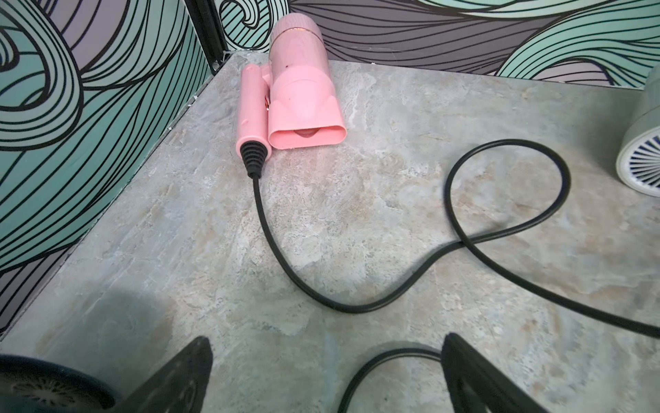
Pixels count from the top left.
Give the distance from the end effector fingertips to the pink blow dryer at [287, 118]. A rough figure will do.
176 mm

